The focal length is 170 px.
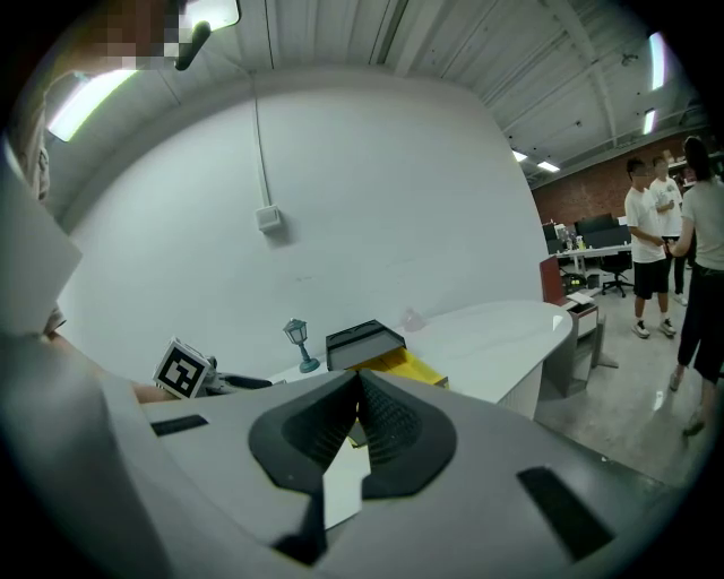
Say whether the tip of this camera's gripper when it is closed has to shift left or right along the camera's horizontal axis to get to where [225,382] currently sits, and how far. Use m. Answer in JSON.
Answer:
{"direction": "left", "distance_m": 0.209}

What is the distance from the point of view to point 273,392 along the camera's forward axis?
69 mm

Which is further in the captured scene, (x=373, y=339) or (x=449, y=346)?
(x=373, y=339)

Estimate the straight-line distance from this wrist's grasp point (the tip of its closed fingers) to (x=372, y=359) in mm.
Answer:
319

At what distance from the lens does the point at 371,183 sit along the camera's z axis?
2.326 ft

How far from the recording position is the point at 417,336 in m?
0.570

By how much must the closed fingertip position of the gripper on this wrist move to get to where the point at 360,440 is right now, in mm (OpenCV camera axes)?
(3, 194, 110)

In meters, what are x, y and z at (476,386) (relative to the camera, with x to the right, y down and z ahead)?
(0.217, 0.192, 0.262)

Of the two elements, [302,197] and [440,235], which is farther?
[440,235]

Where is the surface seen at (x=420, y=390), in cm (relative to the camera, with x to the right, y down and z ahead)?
(2.9, 5.4, 7.7)

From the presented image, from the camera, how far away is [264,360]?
0.604 m

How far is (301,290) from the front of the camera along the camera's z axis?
645 mm

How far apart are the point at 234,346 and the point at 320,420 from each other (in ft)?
2.441

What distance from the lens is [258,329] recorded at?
0.605 meters

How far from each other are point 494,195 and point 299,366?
1480 millimetres

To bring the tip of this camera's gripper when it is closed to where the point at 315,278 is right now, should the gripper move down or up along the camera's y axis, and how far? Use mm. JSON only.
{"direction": "up", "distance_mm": 81}

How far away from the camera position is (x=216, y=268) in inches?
22.49

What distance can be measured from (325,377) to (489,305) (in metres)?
0.730

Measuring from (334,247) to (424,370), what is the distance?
21.28 inches

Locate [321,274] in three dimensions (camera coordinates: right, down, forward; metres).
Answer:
(-0.163, -0.046, 0.662)

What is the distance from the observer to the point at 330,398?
7.6cm

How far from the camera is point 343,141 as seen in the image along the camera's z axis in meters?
0.683

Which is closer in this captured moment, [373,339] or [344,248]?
[373,339]

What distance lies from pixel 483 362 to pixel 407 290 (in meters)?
0.453

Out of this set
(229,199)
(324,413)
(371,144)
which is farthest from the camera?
(371,144)

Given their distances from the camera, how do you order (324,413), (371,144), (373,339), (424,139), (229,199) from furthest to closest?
(424,139)
(371,144)
(229,199)
(373,339)
(324,413)

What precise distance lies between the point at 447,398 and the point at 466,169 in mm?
1253
